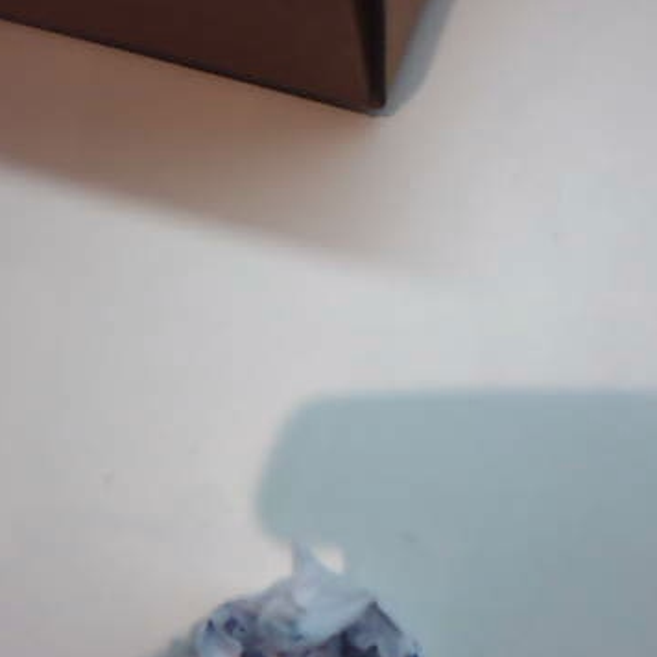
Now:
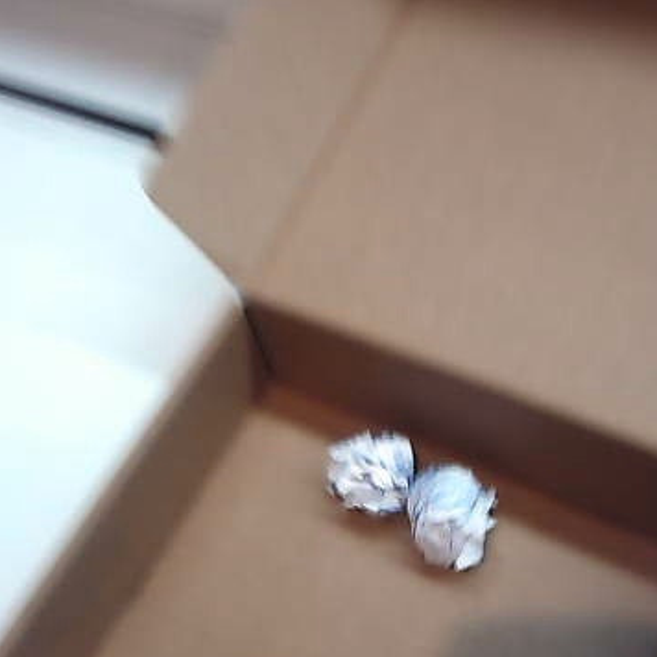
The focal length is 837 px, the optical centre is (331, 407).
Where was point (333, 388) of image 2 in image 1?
out of view
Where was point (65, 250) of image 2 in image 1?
out of view
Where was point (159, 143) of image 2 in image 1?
out of view
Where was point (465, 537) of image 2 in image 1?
out of view
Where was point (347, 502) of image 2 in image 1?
out of view
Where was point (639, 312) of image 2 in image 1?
out of view
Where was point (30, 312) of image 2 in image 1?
out of view
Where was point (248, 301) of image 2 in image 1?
out of view
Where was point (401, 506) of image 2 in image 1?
out of view
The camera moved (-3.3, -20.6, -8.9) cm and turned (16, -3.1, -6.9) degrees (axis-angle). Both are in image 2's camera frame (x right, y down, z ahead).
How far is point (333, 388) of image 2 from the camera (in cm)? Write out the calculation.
Same point in image 1: out of view, so can't triangulate
Depth ≈ 36.5 cm
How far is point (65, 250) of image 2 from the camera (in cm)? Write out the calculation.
Same point in image 1: out of view, so can't triangulate
Depth ≈ 44.3 cm
